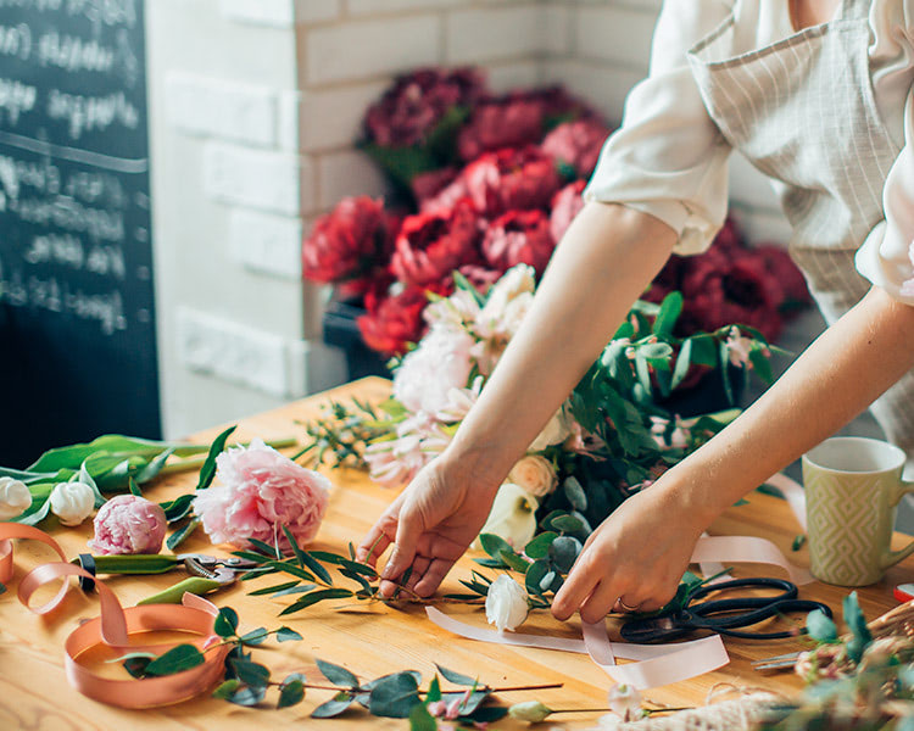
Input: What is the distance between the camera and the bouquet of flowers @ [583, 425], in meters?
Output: around 1.48 m
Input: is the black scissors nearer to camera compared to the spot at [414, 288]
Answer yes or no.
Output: yes
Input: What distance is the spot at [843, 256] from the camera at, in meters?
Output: around 1.57 m
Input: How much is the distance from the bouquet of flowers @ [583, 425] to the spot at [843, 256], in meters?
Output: around 0.32 m
